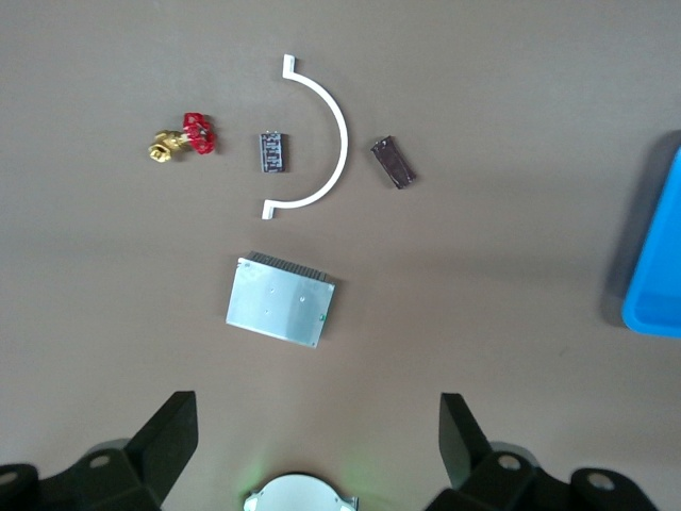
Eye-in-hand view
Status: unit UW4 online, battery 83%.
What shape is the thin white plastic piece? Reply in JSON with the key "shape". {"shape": "curved arc"}
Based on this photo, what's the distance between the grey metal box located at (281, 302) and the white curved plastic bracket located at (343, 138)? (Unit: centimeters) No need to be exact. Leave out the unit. 23
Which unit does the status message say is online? Unit UW4
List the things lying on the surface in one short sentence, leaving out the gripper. There is a brass valve with a red handle, a white curved piece, two small dark cylinders, a silver metal block with fins and a blue tray.
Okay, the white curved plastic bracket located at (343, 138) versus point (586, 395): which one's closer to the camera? white curved plastic bracket located at (343, 138)
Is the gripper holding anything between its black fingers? No, nothing is held.
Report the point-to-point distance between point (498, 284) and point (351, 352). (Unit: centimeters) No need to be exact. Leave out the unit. 23
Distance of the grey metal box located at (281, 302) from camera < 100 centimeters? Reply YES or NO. YES.
